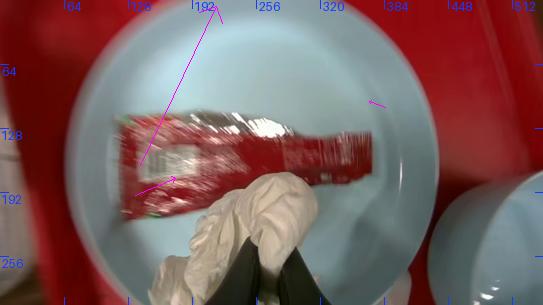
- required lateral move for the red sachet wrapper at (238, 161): left
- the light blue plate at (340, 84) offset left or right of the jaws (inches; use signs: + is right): +1.5
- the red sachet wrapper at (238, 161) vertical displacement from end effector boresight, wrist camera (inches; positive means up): +0.1
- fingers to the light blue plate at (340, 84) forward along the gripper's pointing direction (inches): 3.3
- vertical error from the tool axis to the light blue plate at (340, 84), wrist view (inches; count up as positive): +1.5
